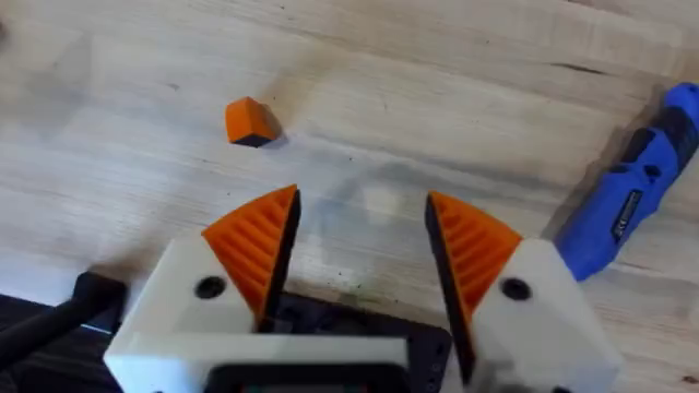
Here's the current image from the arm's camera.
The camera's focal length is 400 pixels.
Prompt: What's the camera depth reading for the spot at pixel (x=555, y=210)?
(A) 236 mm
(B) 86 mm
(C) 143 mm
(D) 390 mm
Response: D

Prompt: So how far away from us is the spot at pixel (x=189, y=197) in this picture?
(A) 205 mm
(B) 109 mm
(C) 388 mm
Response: C

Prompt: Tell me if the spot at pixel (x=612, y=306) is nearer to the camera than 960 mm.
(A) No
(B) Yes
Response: B

